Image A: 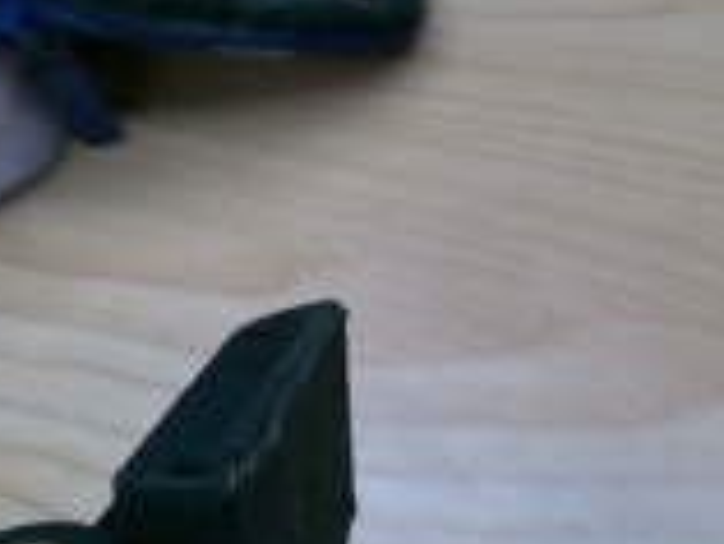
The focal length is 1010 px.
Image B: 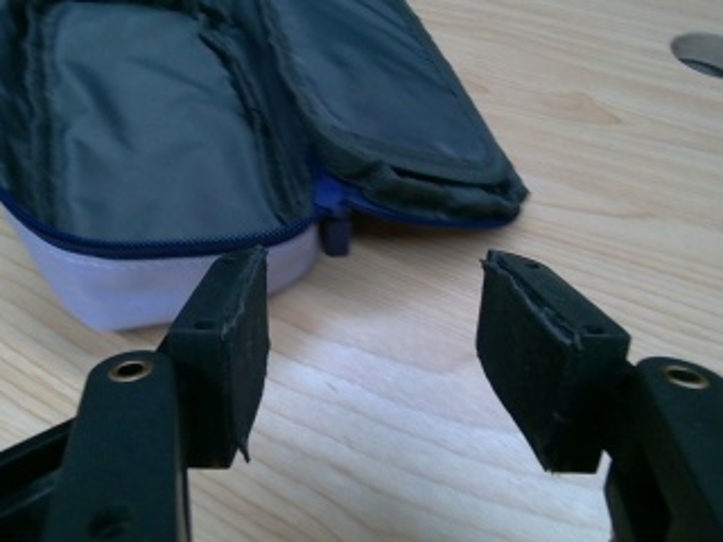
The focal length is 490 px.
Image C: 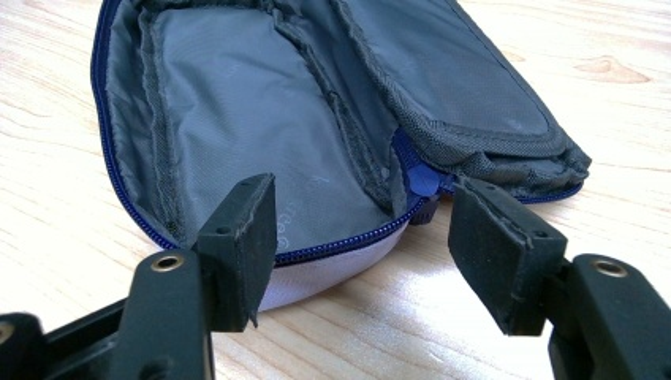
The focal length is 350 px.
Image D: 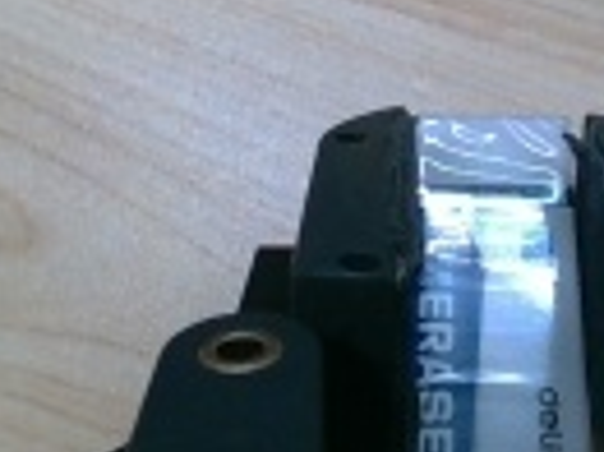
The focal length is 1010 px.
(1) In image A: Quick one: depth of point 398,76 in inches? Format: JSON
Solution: {"estimate_in": 9.3}
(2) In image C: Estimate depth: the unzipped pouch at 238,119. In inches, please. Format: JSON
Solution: {"estimate_in": 7.1}
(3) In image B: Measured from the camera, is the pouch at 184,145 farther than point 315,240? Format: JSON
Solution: {"estimate": true}
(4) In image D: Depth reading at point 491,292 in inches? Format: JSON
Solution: {"estimate_in": 3.5}
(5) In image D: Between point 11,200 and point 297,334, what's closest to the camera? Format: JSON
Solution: {"estimate": "point 297,334"}
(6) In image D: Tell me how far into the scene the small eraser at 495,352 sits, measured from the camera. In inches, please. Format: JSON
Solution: {"estimate_in": 3.4}
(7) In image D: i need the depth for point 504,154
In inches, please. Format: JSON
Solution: {"estimate_in": 3.8}
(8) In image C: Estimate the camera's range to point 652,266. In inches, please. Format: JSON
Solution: {"estimate_in": 5.5}
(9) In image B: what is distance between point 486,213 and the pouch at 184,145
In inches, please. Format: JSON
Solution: {"estimate_in": 5.2}
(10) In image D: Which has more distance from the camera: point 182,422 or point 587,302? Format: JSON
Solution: {"estimate": "point 587,302"}
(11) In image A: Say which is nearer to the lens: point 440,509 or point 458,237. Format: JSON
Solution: {"estimate": "point 440,509"}
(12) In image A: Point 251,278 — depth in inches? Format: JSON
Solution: {"estimate_in": 8.0}
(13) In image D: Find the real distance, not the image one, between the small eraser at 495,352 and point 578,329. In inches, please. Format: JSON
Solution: {"estimate_in": 0.3}
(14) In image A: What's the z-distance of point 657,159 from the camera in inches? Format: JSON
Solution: {"estimate_in": 8.2}
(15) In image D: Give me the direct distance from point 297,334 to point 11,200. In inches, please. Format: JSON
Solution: {"estimate_in": 2.5}
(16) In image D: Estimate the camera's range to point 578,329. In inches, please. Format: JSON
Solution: {"estimate_in": 3.4}
